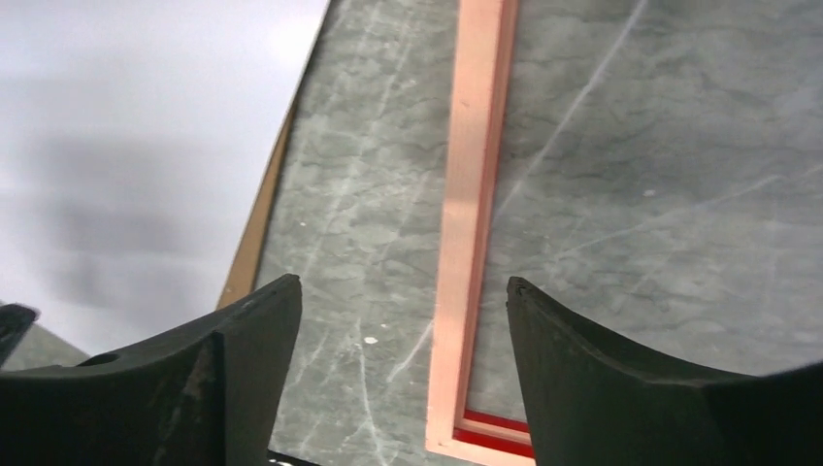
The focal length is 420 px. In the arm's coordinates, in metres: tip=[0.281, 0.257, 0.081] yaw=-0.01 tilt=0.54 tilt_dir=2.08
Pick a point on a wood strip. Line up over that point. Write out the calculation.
Wood strip: at (241, 281)
Where the gripper would land: (442, 224)
Error right in the image ≈ -0.127 m
Error up in the image ≈ -0.053 m
Image right, in the arm's axes = (cos(yaw), sin(yaw)) = (cos(-0.01), sin(-0.01)) = (1.000, -0.010)
Image up, in the arm's axes = (-sin(yaw), cos(yaw)) = (0.010, 1.000)
Move = error right × image right + error up × image up = -0.127 × (1.000, -0.010) + (-0.053) × (0.010, 1.000) = (-0.128, -0.052) m
New position = tip + move = (0.281, 0.257) + (-0.128, -0.052) = (0.153, 0.205) m
Length of the move = √((-0.128)² + (-0.052)²) = 0.138 m
Already lined up (within 0.02 m)? 0.138 ≥ 0.02, so no
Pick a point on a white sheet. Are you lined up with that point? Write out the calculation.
White sheet: at (149, 83)
Where the gripper would land: (442, 224)
Error right in the image ≈ -0.158 m
Error up in the image ≈ 0.061 m
Image right, in the arm's axes = (cos(yaw), sin(yaw)) = (cos(-0.01), sin(-0.01)) = (1.000, -0.010)
Image up, in the arm's axes = (-sin(yaw), cos(yaw)) = (0.010, 1.000)
Move = error right × image right + error up × image up = -0.158 × (1.000, -0.010) + 0.061 × (0.010, 1.000) = (-0.157, 0.063) m
New position = tip + move = (0.281, 0.257) + (-0.157, 0.063) = (0.124, 0.320) m
Length of the move = √((-0.157)² + 0.063²) = 0.169 m
Lined up (within 0.02 m)? 0.169 ≥ 0.02, so no
